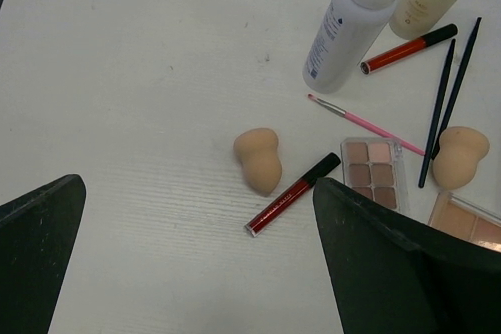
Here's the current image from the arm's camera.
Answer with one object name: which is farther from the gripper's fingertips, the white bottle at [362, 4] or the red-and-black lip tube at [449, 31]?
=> the red-and-black lip tube
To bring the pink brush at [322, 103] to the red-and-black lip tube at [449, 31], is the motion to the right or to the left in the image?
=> right
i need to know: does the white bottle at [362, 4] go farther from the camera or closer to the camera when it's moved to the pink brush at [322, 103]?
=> farther
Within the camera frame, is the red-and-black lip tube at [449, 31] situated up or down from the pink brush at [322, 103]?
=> up
